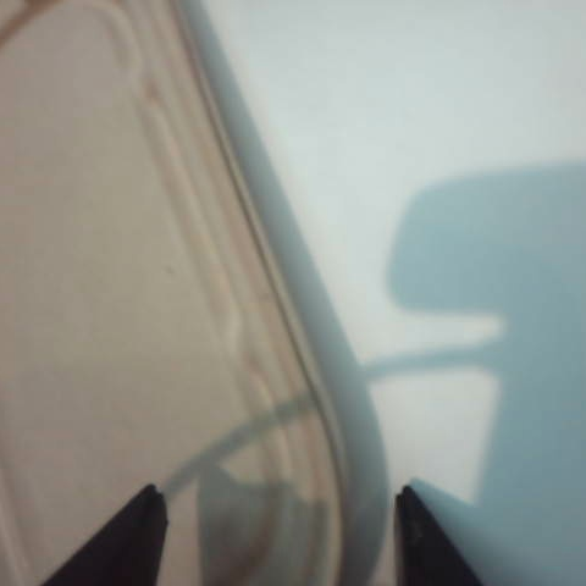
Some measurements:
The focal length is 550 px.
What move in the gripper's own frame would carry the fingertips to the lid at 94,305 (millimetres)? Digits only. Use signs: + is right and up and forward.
(-57, 0, 62)
